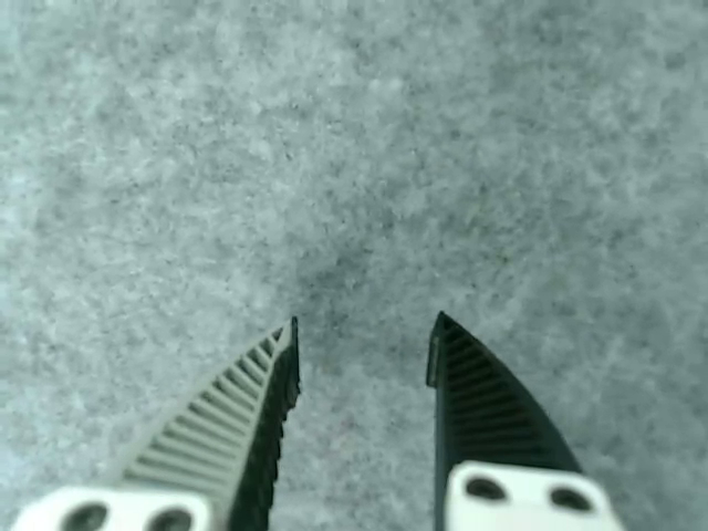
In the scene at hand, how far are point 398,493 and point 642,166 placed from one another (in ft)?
0.352

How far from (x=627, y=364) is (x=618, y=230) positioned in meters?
0.036

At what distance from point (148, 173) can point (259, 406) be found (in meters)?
0.067

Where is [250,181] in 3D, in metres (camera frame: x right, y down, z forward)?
(-0.026, -0.021, 0.126)

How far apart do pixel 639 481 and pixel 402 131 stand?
0.115 metres

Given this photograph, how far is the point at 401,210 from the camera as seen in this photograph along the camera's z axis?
0.418ft

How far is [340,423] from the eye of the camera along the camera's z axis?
0.135 m

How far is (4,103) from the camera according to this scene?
122 mm

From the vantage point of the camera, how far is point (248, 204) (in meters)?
0.126

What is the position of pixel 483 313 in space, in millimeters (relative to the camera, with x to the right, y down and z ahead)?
(34, 12, 131)

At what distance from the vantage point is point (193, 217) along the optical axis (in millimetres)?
126

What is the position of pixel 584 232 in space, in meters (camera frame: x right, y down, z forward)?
(0.060, -0.009, 0.130)

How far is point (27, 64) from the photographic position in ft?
0.399

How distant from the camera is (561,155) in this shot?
0.127 metres

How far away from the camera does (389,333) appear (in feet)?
0.430

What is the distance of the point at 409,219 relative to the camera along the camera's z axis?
128 millimetres

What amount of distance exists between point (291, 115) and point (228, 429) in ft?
0.247

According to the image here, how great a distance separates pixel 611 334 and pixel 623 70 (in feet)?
0.220
